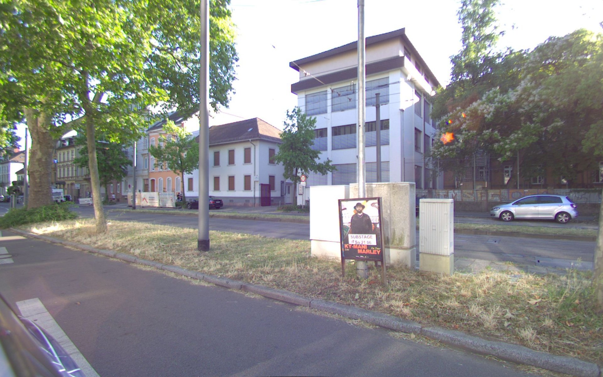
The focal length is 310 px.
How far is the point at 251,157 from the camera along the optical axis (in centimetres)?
3763

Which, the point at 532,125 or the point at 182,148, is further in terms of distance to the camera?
the point at 182,148

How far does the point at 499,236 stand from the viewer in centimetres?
1138

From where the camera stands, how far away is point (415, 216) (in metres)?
5.32

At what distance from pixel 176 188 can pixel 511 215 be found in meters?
41.7

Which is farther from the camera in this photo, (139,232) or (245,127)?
(245,127)

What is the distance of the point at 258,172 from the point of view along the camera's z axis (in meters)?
36.9

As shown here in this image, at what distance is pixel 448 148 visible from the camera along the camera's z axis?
2357 cm

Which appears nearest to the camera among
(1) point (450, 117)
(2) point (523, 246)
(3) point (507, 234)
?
(2) point (523, 246)

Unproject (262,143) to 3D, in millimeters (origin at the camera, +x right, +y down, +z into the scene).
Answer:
(-4129, -5114, 37564)

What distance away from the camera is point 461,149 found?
25.4 metres

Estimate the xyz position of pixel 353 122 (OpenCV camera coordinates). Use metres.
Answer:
(5.39, -6.05, 30.00)

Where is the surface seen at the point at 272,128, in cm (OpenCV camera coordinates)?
(-342, -817, 4457)

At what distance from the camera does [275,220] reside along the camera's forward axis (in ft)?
58.3

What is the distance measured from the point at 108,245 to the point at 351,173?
2441 centimetres

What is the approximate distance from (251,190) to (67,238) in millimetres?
27965

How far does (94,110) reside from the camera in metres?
10.5

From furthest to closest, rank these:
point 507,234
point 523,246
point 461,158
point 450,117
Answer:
point 461,158
point 450,117
point 507,234
point 523,246

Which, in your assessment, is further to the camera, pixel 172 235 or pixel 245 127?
pixel 245 127

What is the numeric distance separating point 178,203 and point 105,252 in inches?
1259

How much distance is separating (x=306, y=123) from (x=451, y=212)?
23.9 metres

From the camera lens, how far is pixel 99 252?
25.0ft

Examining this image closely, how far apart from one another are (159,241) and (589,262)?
10.2 m
